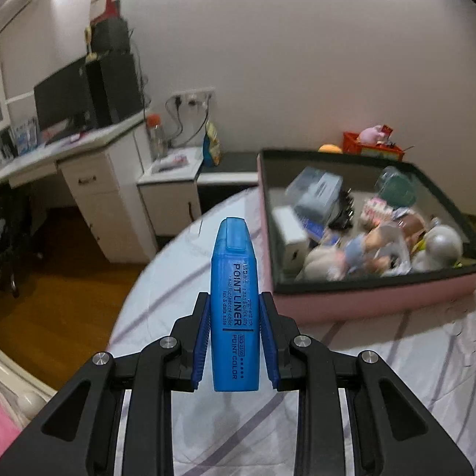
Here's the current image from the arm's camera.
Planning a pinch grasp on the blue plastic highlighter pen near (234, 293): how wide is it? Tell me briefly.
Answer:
2.4 centimeters
